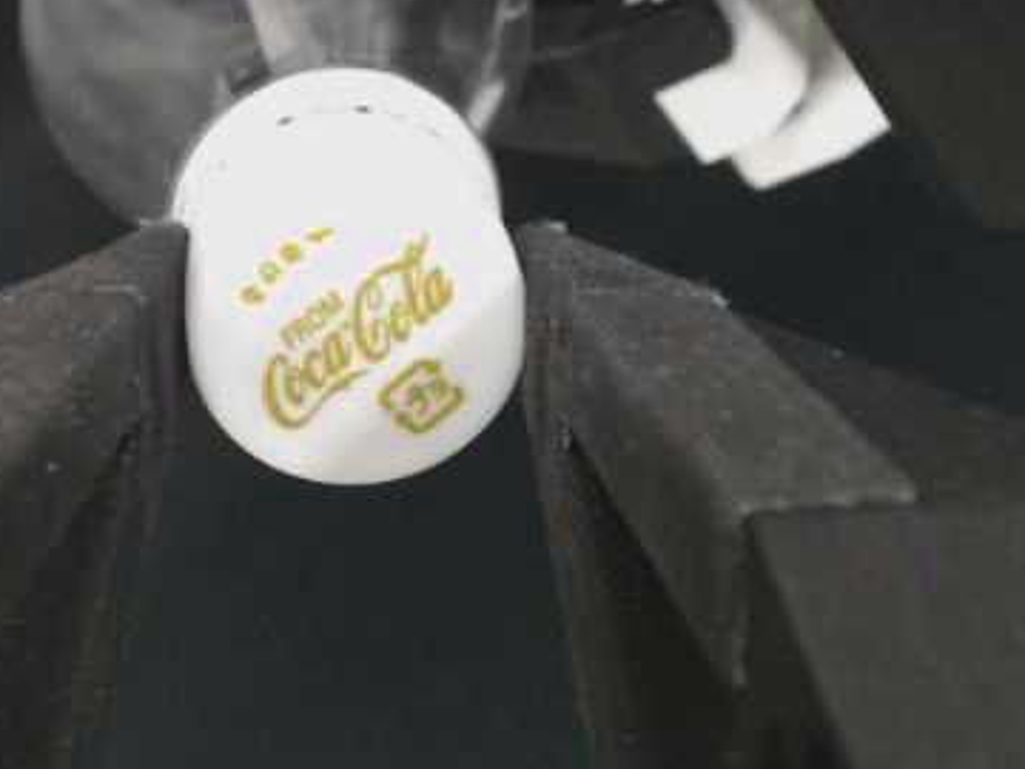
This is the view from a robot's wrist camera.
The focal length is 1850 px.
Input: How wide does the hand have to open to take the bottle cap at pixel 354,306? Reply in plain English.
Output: Roughly 27mm.
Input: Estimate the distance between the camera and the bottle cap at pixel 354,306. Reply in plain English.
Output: 154mm or so.
